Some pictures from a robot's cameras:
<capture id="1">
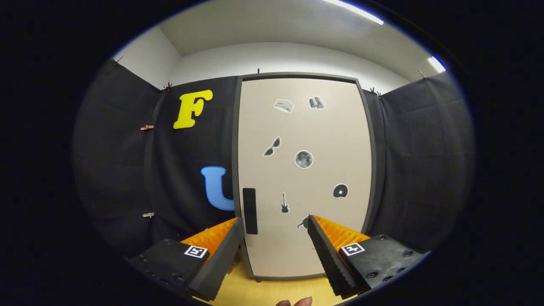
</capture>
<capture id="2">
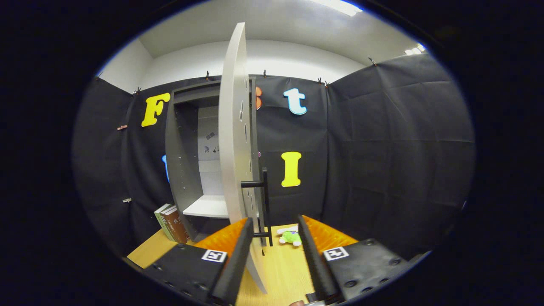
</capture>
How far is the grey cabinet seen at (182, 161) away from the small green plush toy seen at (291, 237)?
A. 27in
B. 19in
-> A
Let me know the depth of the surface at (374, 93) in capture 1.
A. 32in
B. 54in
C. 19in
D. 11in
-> A
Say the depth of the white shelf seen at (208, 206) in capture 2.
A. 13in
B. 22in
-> B
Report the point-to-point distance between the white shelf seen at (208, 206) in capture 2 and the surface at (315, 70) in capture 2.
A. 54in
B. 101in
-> A
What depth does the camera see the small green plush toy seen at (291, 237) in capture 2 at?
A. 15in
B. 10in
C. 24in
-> C
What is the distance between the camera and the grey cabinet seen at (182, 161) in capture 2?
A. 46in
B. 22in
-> B
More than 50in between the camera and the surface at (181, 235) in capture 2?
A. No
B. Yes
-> A
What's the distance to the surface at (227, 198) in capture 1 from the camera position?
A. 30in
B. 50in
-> A
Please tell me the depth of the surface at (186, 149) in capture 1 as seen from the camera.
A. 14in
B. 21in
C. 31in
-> C
